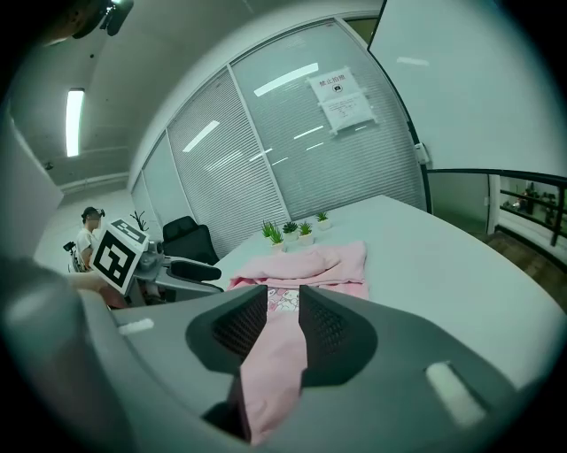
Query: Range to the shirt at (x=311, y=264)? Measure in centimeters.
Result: Approximately 31.6 cm
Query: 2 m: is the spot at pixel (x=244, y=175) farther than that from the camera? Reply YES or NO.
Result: NO
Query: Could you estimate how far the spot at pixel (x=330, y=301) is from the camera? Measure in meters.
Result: Approximately 0.075 m
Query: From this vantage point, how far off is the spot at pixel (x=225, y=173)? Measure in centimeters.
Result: Approximately 113.3 cm
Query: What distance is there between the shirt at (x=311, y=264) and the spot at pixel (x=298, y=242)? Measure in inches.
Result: Approximately 10.2 in
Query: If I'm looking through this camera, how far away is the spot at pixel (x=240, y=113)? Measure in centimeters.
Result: Approximately 92.0 cm
